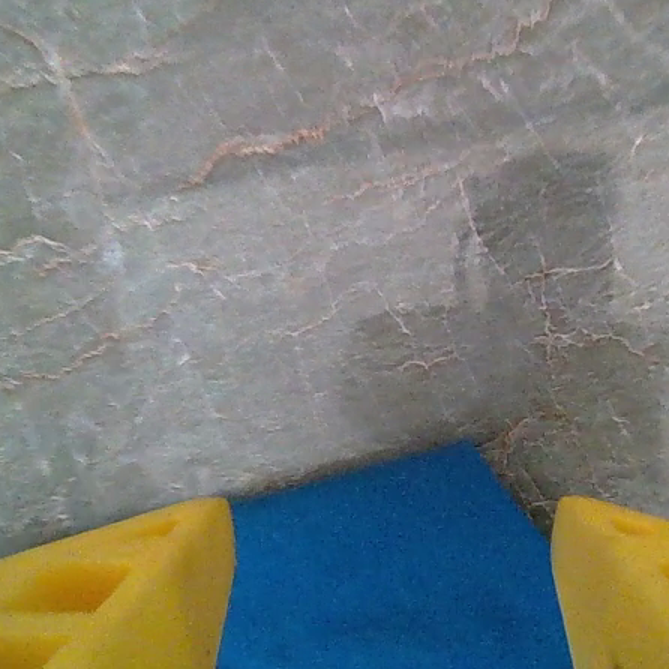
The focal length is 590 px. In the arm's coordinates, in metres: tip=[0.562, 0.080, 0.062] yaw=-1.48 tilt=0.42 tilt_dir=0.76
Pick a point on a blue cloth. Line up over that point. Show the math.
Blue cloth: at (405, 563)
Spot straight below the gripper: (435, 445)
Gap right in the image ≈ -0.005 m
Gap up in the image ≈ -0.027 m
Image right, in the arm's axes = (cos(yaw), sin(yaw)) = (cos(-1.48), sin(-1.48)) = (0.091, -0.996)
Image up, in the arm's axes = (-sin(yaw), cos(yaw)) = (0.996, 0.091)
Move = gap right × image right + gap up × image up = -0.005 × (0.091, -0.996) + (-0.027) × (0.996, 0.091) = (-0.027, 0.003) m
New position = tip + move = (0.562, 0.080) + (-0.027, 0.003) = (0.535, 0.083) m
Length of the move = √((-0.027)² + 0.003²) = 0.027 m
Lined up before the move (within 0.02 m)? 0.027 ≥ 0.02, so no
